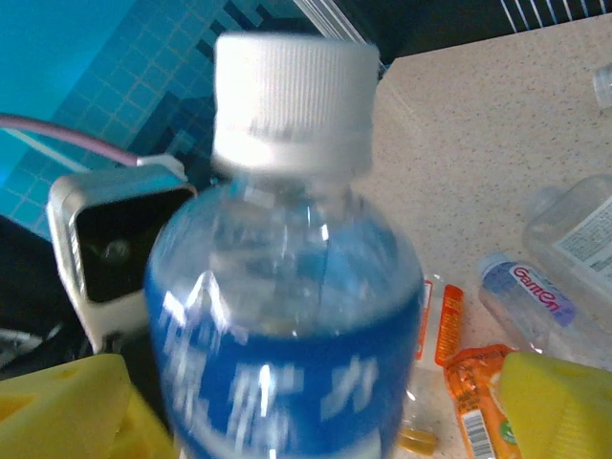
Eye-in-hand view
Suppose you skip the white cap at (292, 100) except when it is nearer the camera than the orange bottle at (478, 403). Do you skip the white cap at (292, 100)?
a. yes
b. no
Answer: b
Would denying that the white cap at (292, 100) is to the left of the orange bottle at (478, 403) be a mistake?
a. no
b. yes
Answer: b
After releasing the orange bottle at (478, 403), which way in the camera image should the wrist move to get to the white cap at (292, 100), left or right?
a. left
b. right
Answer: a
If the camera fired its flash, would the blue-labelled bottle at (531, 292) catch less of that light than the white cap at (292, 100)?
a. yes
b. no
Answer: a
